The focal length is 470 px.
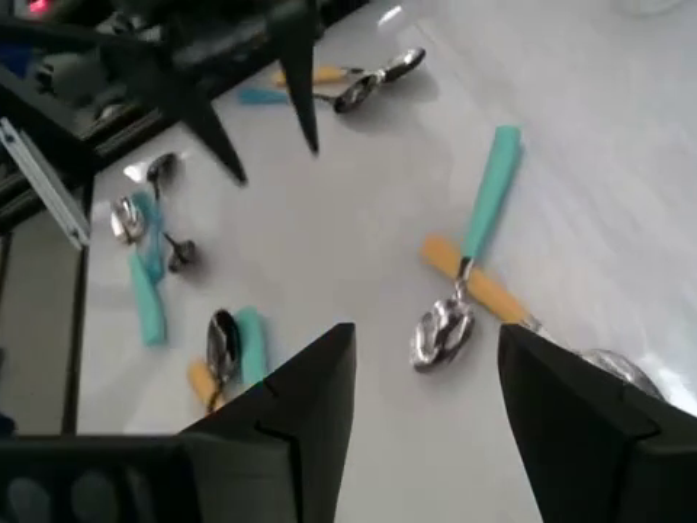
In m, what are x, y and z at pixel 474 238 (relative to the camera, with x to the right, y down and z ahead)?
(0.088, -0.016, 0.321)

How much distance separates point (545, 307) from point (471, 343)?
51 mm

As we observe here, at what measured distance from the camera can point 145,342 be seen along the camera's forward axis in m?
0.416

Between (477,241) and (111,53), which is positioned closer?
(111,53)

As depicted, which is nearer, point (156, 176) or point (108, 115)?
point (156, 176)

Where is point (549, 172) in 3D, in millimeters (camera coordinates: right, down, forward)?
(144, -64, 326)

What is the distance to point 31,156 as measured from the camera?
1.745ft

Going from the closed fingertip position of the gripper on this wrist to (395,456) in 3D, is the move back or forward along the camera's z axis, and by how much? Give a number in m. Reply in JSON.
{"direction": "forward", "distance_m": 0.177}

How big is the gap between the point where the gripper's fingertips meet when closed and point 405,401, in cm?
20.3

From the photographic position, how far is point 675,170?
0.936 ft

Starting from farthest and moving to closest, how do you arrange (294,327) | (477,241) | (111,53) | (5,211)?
(5,211)
(294,327)
(477,241)
(111,53)

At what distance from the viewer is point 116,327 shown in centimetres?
45.5

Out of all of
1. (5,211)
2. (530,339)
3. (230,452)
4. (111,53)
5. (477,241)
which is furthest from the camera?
(5,211)

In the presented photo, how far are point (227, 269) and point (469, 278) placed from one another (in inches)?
8.71

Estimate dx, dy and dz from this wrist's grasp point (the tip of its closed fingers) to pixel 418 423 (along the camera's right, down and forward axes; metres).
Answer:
(0.025, 0.081, 0.180)

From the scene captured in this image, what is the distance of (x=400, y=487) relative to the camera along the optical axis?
0.904 ft

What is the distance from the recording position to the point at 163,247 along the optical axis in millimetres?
479

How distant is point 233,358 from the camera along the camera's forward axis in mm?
357

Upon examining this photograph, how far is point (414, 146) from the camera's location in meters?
0.396

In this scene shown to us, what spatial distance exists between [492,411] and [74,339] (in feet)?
1.335

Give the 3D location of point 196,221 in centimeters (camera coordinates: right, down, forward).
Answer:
(-14.9, -3.9, 47.6)

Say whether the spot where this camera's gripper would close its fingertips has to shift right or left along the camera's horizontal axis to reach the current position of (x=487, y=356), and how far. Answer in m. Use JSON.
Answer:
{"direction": "right", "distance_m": 0.068}

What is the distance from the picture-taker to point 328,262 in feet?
1.240

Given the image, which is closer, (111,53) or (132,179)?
(111,53)

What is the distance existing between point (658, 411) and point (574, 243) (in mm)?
256

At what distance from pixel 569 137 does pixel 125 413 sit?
414 millimetres

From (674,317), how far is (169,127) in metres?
0.553
